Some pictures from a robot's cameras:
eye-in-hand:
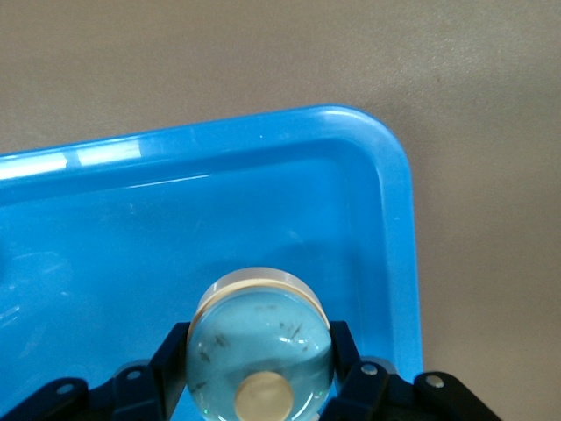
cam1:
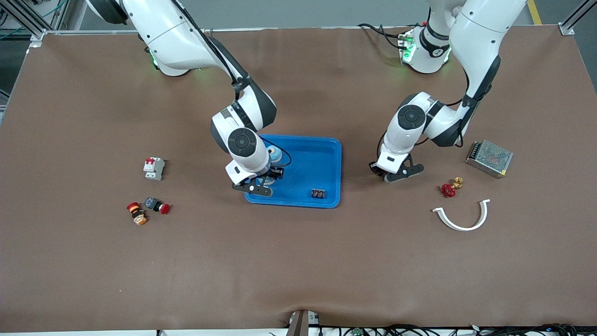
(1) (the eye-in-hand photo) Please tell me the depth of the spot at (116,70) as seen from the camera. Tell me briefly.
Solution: Approximately 16.8 centimeters.
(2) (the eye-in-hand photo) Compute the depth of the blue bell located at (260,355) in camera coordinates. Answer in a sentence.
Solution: I'd estimate 11.7 centimeters.
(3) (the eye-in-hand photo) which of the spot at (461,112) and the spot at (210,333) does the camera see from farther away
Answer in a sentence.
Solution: That's the spot at (461,112).
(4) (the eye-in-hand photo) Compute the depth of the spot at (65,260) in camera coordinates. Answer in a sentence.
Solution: I'd estimate 18.8 centimeters.
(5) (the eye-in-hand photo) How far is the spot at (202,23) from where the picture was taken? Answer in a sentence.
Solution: That's 16.3 centimeters.
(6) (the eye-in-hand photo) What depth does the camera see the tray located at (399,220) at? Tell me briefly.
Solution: Approximately 15.2 centimeters.
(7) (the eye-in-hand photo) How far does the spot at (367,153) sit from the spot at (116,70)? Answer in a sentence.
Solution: I'd say 13.0 centimeters.
